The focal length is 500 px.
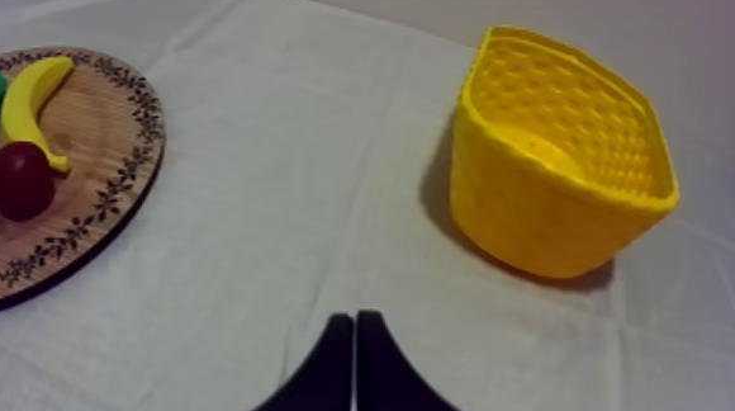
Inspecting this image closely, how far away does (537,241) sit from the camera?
1.055ft

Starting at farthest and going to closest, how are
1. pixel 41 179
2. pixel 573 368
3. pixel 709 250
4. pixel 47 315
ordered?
pixel 709 250, pixel 573 368, pixel 41 179, pixel 47 315

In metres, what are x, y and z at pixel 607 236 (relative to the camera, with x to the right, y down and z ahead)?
(0.160, 0.020, 0.301)

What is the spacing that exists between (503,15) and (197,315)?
516mm

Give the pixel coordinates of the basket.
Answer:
[560, 154]

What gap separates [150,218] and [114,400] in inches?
5.09

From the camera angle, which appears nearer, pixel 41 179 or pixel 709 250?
pixel 41 179

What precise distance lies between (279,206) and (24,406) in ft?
0.714

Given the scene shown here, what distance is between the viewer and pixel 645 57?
570mm

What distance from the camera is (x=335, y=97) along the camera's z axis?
1.496 feet

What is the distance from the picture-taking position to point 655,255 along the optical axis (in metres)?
0.413

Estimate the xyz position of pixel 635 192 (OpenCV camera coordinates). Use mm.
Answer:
(222, -12, 365)

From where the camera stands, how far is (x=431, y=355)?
0.955 feet

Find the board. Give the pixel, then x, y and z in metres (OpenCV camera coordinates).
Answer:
(100, 190), at (-0.185, -0.011, 0.306)

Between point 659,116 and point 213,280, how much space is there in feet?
2.079

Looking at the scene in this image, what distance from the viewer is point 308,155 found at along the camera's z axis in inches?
15.36

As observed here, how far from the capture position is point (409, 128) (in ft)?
1.471

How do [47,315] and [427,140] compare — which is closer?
[47,315]

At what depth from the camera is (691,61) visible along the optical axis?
1.815 ft
